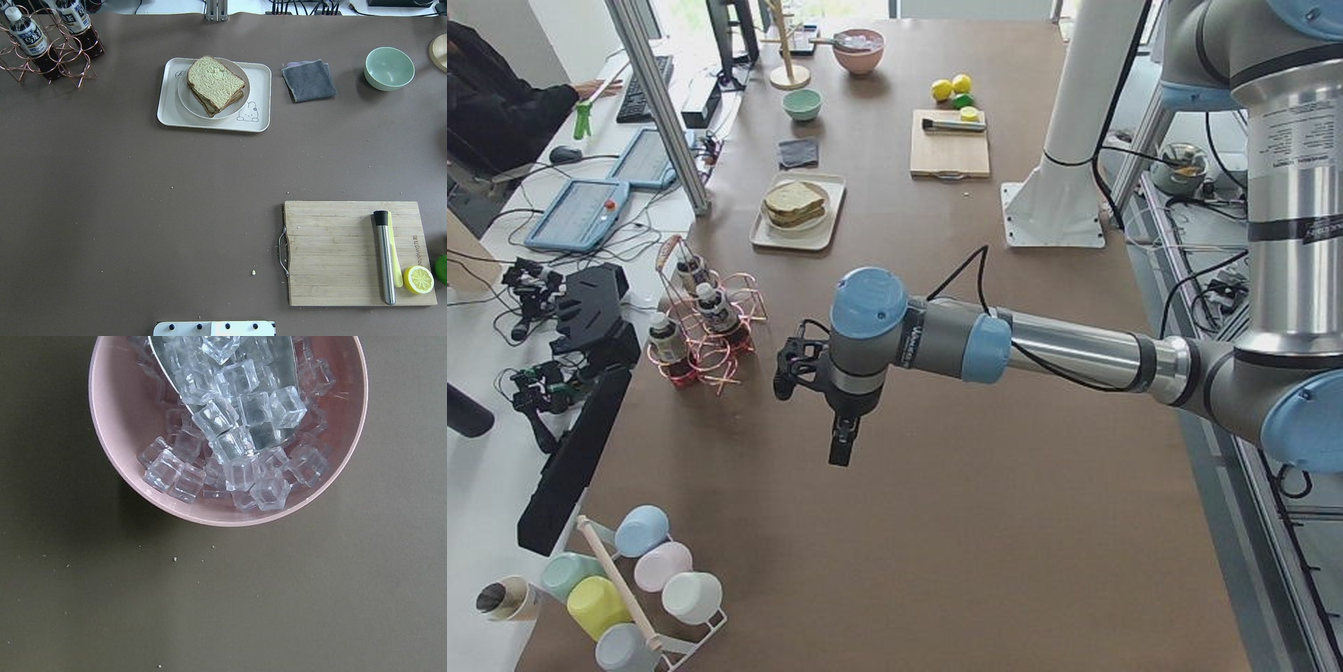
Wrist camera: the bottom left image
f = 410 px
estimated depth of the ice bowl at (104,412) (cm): 30.8
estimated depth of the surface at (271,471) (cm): 31.3
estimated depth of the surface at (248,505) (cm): 32.5
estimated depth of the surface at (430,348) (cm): 39.3
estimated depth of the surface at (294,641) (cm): 38.3
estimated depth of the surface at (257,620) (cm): 38.4
